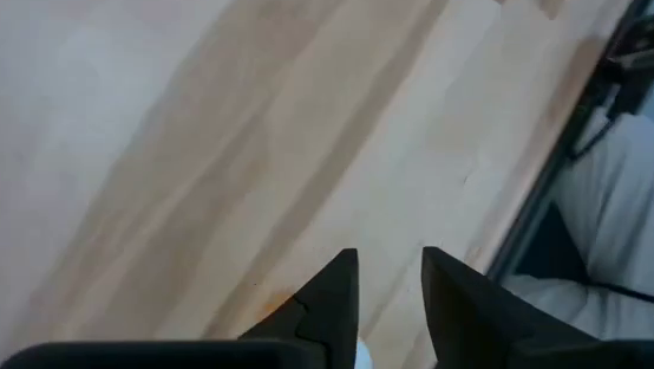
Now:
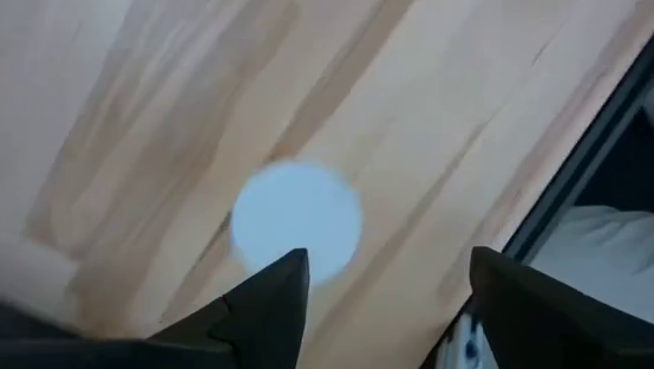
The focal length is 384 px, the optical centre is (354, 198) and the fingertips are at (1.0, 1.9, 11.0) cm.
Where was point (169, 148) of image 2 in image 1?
[150, 276]
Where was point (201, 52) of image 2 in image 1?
[185, 190]
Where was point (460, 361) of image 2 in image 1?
out of view
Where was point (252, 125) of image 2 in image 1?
[226, 255]
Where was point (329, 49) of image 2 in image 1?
[296, 184]
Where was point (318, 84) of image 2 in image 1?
[286, 215]
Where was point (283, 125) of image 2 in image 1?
[254, 253]
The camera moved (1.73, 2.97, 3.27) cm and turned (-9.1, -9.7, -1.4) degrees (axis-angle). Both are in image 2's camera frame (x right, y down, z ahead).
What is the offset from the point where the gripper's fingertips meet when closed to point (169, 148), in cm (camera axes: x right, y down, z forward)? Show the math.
Same point in image 1: (150, 276)
Lens distortion: small
Without the rotation = (150, 276) rotated by (9.1, 9.7, 1.4) degrees = (229, 207)
Shift in x = 229 - 169 = 60 px
Pixels from centre = 229 - 354 = -125 px
Depth = (focal length × move right - pixels from centre × move ahead) / shift = (384 × 1.73 - (-125) × 3.27) / 60 = (664.32 - (-408.75)) / 60 = 1073.07 / 60 = 17.9 cm
Right of the camera = (x - centre x) × depth / focal length = (169 - 354) × 17.9 / 384 = -8.6 cm
Down from the camera = (y - centre y) × depth / focal length = (148 - 198) × 17.9 / 384 = -2.3 cm
Offset = (right, down, depth) - fingertips = (-8.6, -2.3, 17.9) - (1.0, 1.9, 11.0) = (-9.6, -4.2, 6.9) cm
If I closed now, would that point be between the fingertips? no
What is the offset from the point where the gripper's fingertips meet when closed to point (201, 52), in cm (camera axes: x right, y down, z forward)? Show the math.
Same point in image 1: (185, 190)
Lens distortion: small
Without the rotation = (185, 190) rotated by (9.1, 9.7, 1.4) degrees = (257, 127)
Shift in y = 127 - 52 = 75 px
Pixels from centre = 127 - 198 = -71 px
Depth = (focal length × move down - pixels from centre × move ahead) / shift = (384 × 2.97 - (-71) × 3.27) / 75 = (1140.48 - (-232.17)) / 75 = 1372.65 / 75 = 18.3 cm
Right of the camera = (x - centre x) × depth / focal length = (201 - 354) × 18.3 / 384 = -7.3 cm
Down from the camera = (y - centre y) × depth / focal length = (52 - 198) × 18.3 / 384 = -7.0 cm
Offset = (right, down, depth) - fingertips = (-7.3, -7.0, 18.3) - (1.0, 1.9, 11.0) = (-8.3, -8.9, 7.3) cm
If I closed now, would that point be between the fingertips? no
